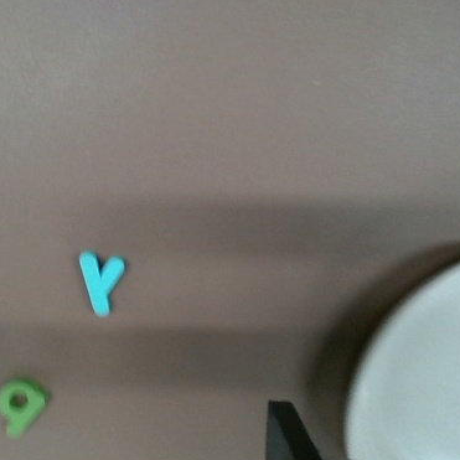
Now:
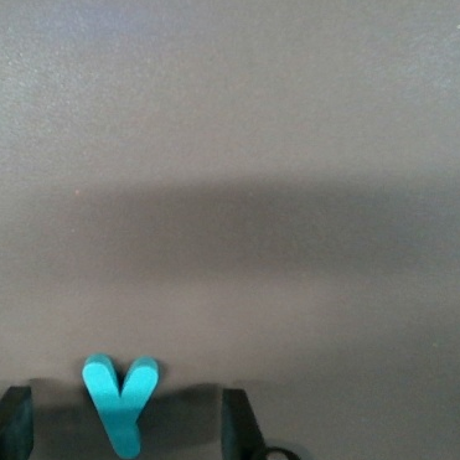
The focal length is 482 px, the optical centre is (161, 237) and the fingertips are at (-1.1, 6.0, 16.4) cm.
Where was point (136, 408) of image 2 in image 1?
[109, 285]
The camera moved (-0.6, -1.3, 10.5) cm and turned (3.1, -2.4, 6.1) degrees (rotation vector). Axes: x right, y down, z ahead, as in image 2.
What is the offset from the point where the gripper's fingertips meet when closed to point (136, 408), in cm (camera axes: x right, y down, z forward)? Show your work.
In image 1: (109, 285)
Lens distortion: small
Corrected for the turn = (109, 285) rotated by (-3.1, 2.4, -6.1) degrees = (136, 315)
Parallax in y = 315 - 408 = -93 px
Pixels from centre = 315 - 237 = 78 px
Depth = (focal length · move down - pixels from centre · move ahead) / parallax = (482 · (-1.3) - 78 · 10.5) / (-93) = (-626.6 - 819) / (-93) = -1445.6 / (-93) = 15.5 cm
Right of the camera = (x - centre x) · depth / focal length = (136 - 161) · 15.5 / 482 = -0.8 cm
Down from the camera = (y - centre y) · depth / focal length = (408 - 237) · 15.5 / 482 = 5.5 cm
Offset = (right, down, depth) - fingertips = (-0.8, 5.5, 15.5) - (-1.1, 6.0, 16.4) = (0.3, -0.5, -0.9) cm
Between the fingers? yes
